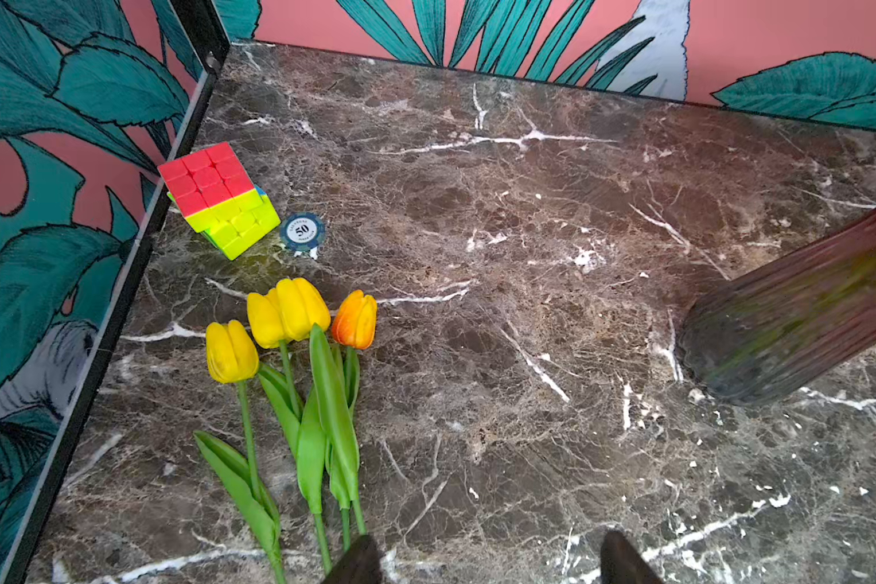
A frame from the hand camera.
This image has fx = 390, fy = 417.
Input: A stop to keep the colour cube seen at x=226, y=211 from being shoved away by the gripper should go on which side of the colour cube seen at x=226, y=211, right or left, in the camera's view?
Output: left
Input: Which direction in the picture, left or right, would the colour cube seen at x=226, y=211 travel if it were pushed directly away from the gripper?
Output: left
